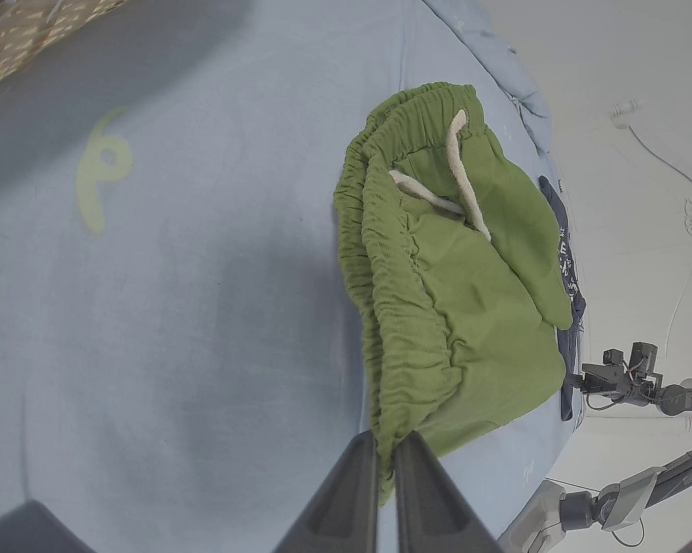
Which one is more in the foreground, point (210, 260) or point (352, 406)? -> point (210, 260)
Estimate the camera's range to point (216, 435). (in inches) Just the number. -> 3.2
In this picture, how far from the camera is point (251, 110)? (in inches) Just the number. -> 4.6
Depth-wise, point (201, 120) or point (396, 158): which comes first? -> point (201, 120)
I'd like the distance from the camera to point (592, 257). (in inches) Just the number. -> 28.1
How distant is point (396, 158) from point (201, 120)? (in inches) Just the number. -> 4.1
